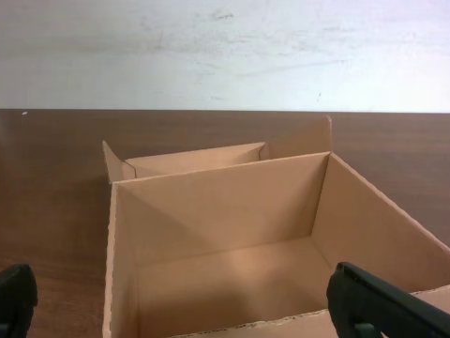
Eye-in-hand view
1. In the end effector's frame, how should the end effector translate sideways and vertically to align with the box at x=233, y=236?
The gripper should go 0.045 meters to the right and 0.115 meters down.
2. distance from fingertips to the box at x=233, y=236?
It measures 0.208 meters.
